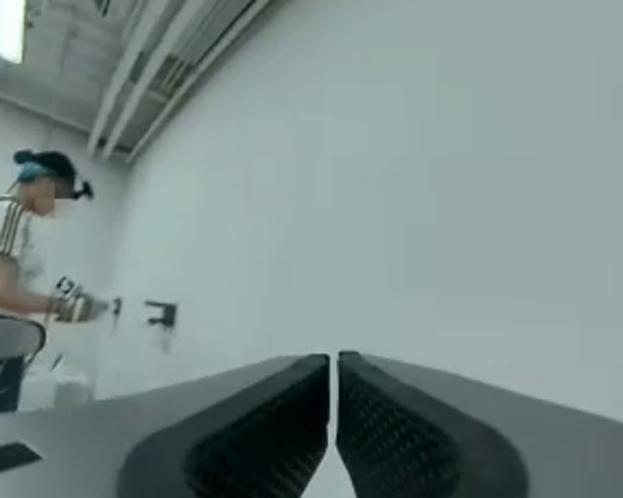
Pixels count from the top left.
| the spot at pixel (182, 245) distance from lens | 1.49m. |
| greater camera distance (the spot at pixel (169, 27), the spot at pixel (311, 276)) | The spot at pixel (169, 27). |
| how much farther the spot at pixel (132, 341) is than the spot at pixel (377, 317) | 1.11m. |
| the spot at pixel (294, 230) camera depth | 0.89m. |
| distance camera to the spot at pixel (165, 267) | 1.60m. |
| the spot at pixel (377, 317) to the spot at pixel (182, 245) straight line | 1.13m. |
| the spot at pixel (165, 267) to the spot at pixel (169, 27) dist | 1.34m. |
